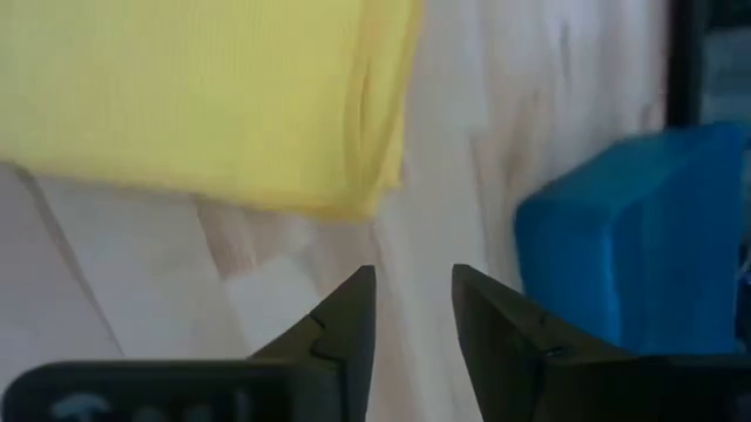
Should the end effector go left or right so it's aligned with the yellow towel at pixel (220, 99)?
left
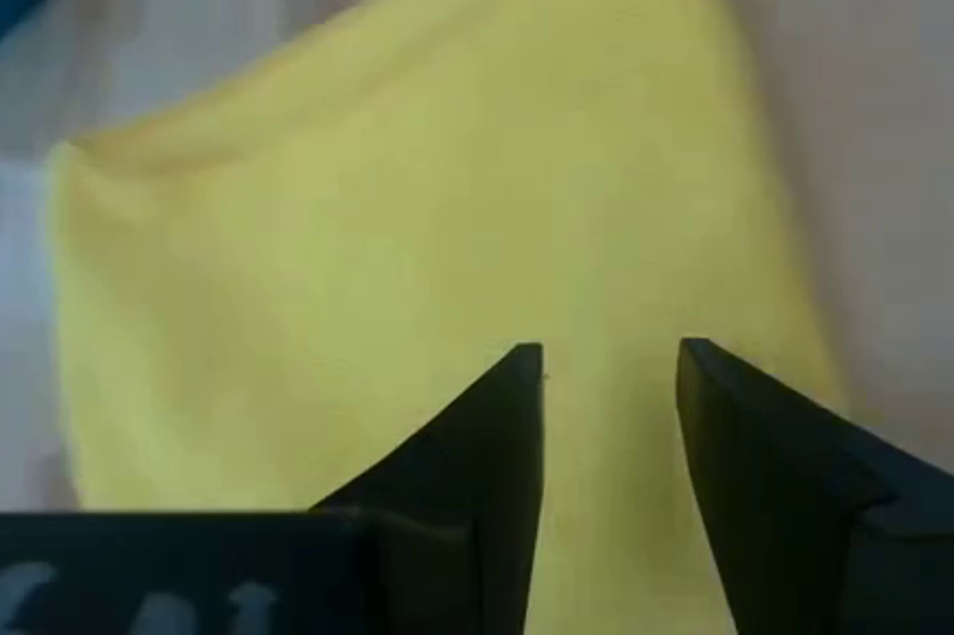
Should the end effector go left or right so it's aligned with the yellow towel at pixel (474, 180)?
left
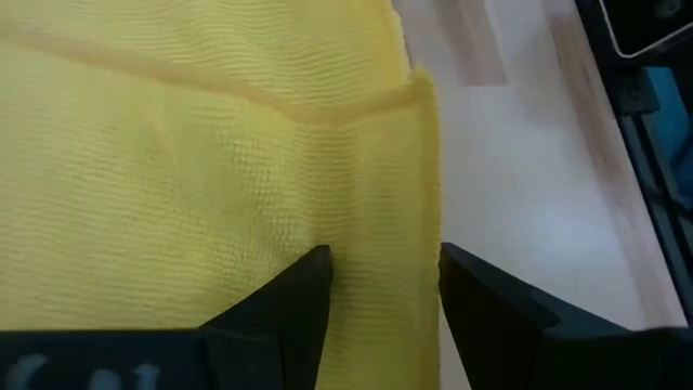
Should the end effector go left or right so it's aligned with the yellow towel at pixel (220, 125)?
left
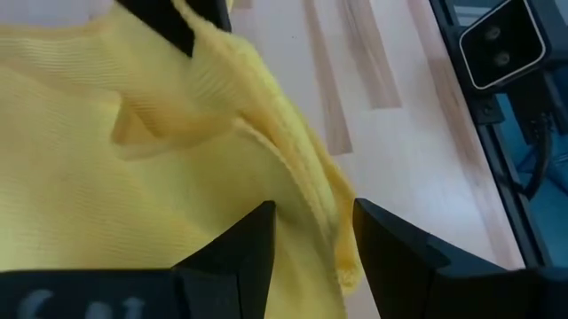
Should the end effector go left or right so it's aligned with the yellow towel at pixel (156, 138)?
left
